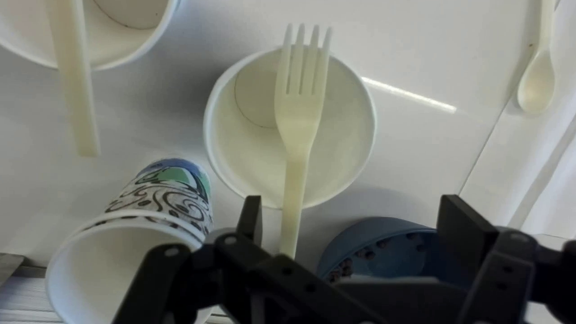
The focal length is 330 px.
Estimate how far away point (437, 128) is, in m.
0.305
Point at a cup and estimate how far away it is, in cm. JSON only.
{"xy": [159, 213], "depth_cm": 17.4}
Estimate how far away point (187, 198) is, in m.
0.211
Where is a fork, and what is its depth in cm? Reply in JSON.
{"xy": [300, 77], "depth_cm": 15.2}
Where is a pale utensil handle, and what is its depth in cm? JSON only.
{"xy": [66, 20], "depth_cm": 12.3}
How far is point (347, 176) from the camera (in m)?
0.182
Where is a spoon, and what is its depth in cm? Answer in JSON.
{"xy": [537, 81], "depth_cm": 29.5}
